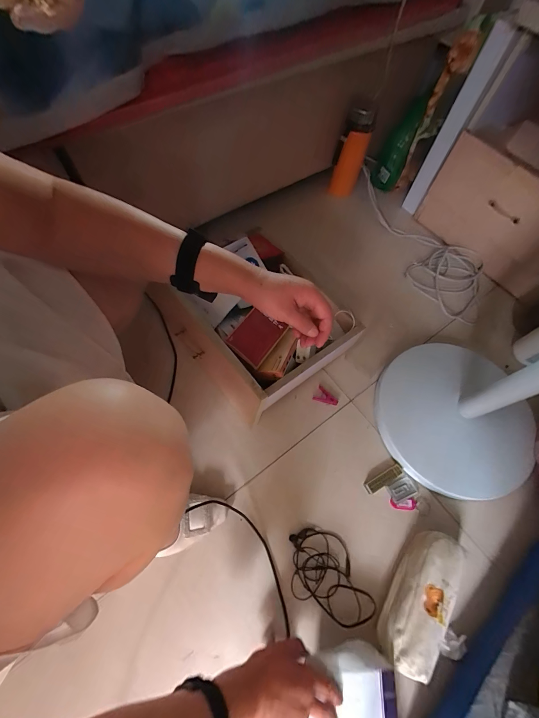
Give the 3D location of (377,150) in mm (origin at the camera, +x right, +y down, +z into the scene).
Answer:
(315, -607, 879)

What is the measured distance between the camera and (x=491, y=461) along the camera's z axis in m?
0.556

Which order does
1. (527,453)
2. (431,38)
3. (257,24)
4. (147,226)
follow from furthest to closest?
(431,38)
(527,453)
(257,24)
(147,226)

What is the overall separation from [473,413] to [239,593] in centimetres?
54.6

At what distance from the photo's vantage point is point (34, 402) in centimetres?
19.6

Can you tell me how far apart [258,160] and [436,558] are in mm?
899

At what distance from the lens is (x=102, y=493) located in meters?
0.163

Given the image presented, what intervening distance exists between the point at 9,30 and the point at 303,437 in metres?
0.719

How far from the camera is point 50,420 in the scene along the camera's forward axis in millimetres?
182

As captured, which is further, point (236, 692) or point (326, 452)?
point (326, 452)

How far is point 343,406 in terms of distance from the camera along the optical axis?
661 mm

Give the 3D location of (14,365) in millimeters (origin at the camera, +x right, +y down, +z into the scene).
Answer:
(-278, 7, 329)

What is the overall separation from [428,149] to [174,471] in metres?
1.034

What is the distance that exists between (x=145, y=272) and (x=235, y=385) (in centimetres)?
34.3

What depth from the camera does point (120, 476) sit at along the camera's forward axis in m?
0.167

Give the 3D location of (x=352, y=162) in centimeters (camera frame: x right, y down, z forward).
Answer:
(23.7, -56.2, 86.3)

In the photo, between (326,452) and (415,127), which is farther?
(415,127)

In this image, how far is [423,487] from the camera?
1.967ft

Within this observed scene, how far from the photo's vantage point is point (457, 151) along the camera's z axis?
27.34 inches

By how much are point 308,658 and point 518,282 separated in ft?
3.038

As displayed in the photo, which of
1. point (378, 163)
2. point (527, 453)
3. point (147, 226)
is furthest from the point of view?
point (378, 163)

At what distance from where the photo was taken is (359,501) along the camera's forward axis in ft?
1.956

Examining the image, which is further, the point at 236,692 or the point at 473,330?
the point at 473,330
